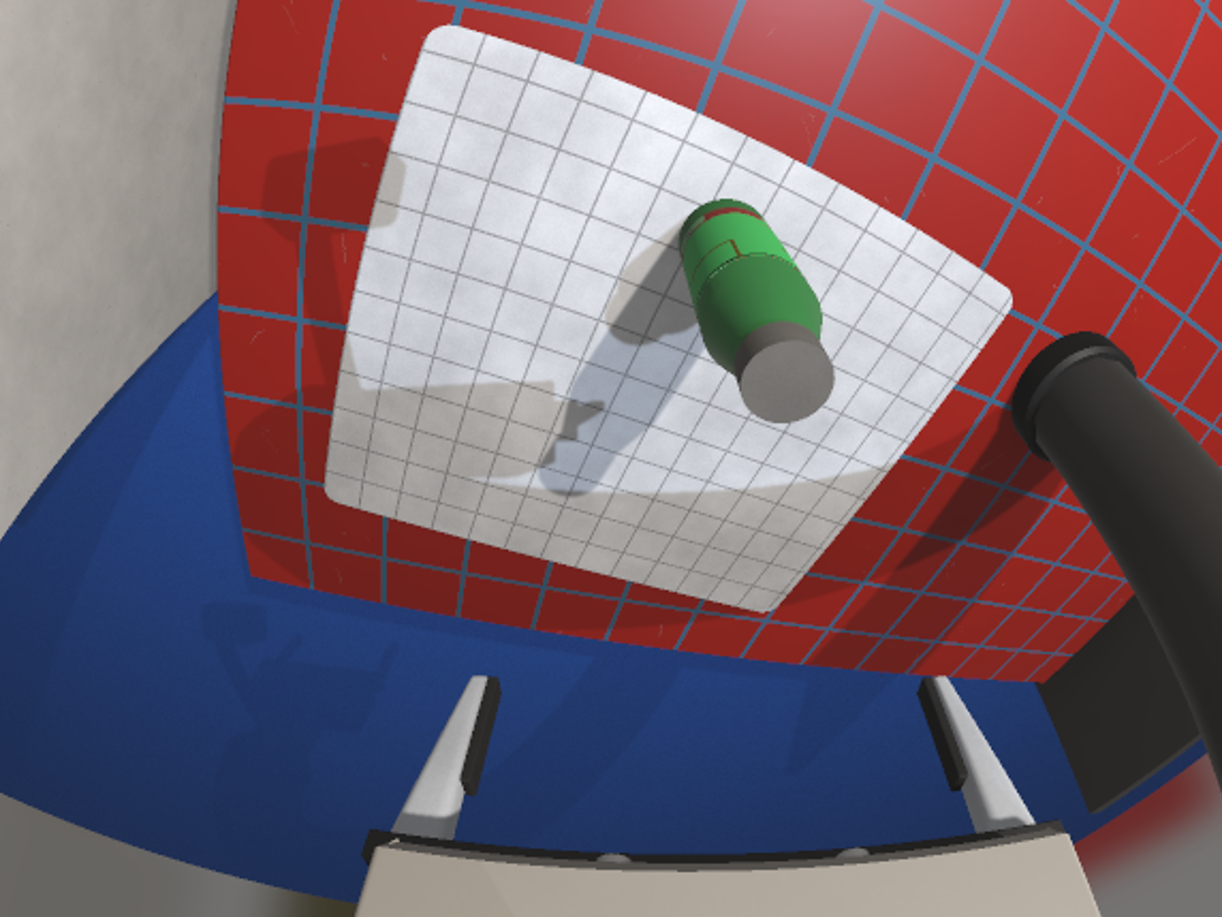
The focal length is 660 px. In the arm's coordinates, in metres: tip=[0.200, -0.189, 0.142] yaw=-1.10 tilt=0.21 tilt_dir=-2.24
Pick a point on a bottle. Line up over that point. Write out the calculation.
Bottle: at (755, 311)
Where the gripper would land: (651, 268)
Offset right in the image ≈ 0.027 m
Offset up in the image ≈ 0.027 m, ignoring height (the point only appears below the landing spot because of the viewpoint)
Image right, in the arm's axes = (cos(yaw), sin(yaw)) = (cos(-1.10), sin(-1.10)) = (0.454, -0.891)
Image up, in the arm's axes = (-sin(yaw), cos(yaw)) = (0.891, 0.454)
Move = offset right * image right + offset up * image up = 0.027 * (0.454, -0.891) + 0.027 * (0.891, 0.454) = (0.036, -0.012) m
New position = tip + move = (0.200, -0.189) + (0.036, -0.012) = (0.236, -0.201) m
Length of the move = sqrt(0.036^2 + (-0.012)^2) = 0.038 m
Lined up already (within 0.02 m)? 0.038 >= 0.02, so no
